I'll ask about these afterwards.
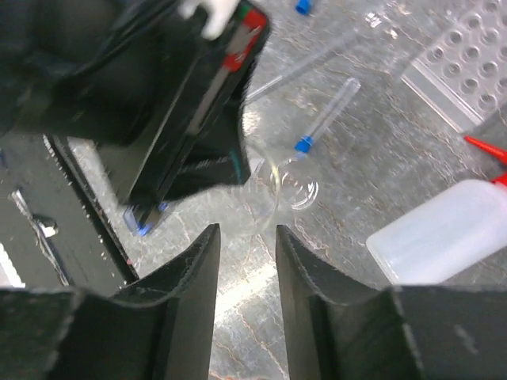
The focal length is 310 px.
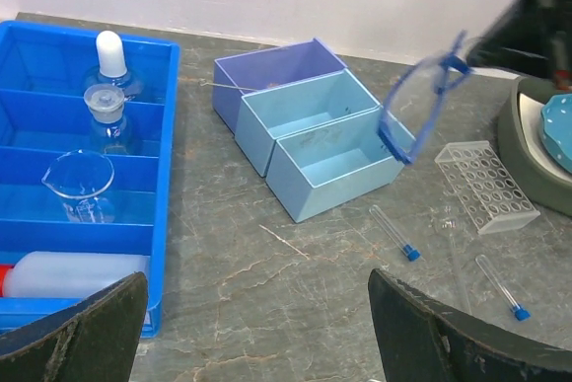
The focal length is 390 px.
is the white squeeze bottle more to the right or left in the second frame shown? left
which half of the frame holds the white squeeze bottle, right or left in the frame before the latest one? right
